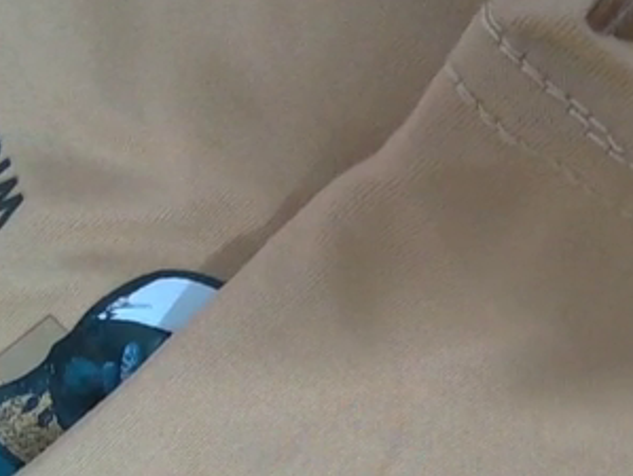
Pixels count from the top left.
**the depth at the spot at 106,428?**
~13.6 cm.

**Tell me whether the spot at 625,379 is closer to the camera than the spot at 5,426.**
Yes.

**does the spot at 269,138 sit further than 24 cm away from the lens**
No.

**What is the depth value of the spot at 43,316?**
~13.9 cm.

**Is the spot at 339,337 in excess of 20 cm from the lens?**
No.

